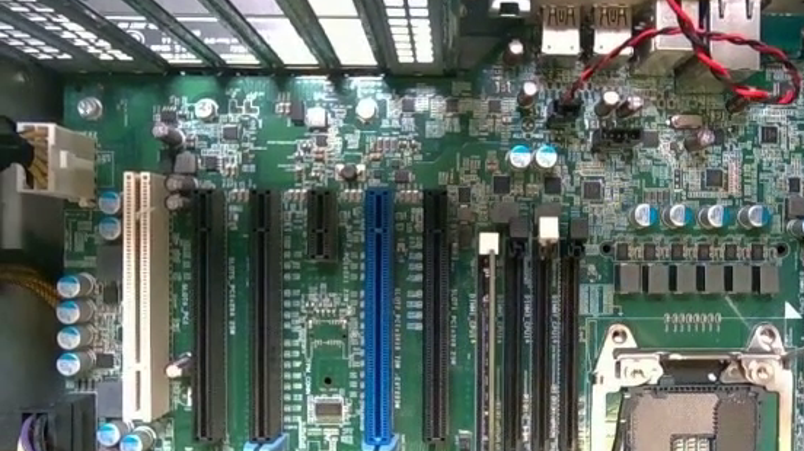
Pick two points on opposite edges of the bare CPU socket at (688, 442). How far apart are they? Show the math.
True size: about 7.6 cm
Edge pixels: (592, 442), (791, 442)
Size in pixels = 791 - 592 = 199 px
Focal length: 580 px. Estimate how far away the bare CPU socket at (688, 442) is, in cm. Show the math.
Depth = focal length * true size / size in pixels = 580 * 7.6 / 199 = 22.2 cm
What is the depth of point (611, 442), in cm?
21.2
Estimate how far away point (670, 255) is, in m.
0.213
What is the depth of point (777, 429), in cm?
21.4
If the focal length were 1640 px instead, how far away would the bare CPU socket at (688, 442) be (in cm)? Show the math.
Depth = focal length * true size / size in pixels = 1640 * 7.6 / 199 = 62.6 cm
